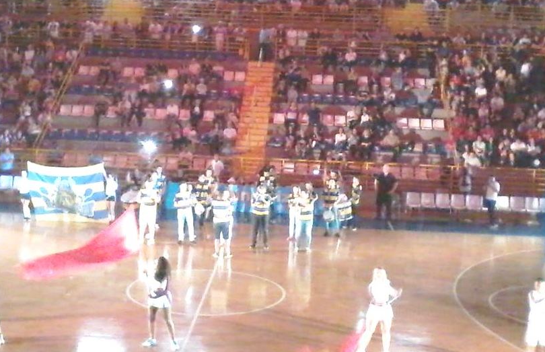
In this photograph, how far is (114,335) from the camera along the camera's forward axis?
1456 cm

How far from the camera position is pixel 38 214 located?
24.2 metres

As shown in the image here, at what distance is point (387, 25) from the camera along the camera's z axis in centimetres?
3694

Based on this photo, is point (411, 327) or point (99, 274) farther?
point (99, 274)

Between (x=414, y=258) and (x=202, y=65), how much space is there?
51.3 ft

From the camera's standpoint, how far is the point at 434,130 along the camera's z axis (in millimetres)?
30960

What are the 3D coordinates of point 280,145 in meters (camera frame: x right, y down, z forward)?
(0.28, -1.14, 30.51)

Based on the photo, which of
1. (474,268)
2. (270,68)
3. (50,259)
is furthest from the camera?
(270,68)

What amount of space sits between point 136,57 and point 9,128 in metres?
6.42

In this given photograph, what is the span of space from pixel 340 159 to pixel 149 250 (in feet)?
32.6

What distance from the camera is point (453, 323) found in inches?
629

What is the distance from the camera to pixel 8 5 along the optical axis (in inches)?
1482

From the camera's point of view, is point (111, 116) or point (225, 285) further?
point (111, 116)

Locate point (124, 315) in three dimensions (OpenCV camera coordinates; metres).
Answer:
(-2.79, 2.62, 15.71)

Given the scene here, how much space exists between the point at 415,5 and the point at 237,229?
17892mm

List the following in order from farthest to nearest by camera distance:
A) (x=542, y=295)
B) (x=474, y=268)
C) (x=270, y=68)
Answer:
1. (x=270, y=68)
2. (x=474, y=268)
3. (x=542, y=295)

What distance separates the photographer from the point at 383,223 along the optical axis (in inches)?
1018

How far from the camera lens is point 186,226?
23.9 metres

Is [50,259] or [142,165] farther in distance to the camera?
[142,165]

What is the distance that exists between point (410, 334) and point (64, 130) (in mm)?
19852

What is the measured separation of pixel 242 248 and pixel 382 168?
823cm

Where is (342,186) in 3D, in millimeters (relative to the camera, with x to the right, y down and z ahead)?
(2152, 307, 25515)

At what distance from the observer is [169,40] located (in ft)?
118
